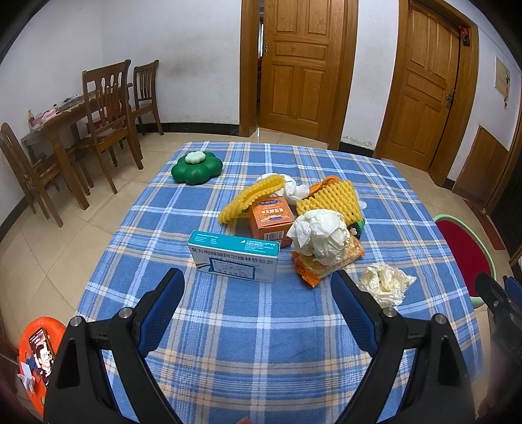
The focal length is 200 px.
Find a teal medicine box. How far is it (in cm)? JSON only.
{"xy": [233, 256], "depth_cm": 18.5}
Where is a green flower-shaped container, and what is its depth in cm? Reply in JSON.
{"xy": [197, 168], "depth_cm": 32.9}
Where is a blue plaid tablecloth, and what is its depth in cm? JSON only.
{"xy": [261, 326], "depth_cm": 17.3}
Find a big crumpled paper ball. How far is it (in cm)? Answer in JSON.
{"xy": [321, 236], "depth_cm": 15.6}
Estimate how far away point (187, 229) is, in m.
0.26
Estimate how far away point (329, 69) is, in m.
1.40
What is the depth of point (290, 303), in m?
0.19
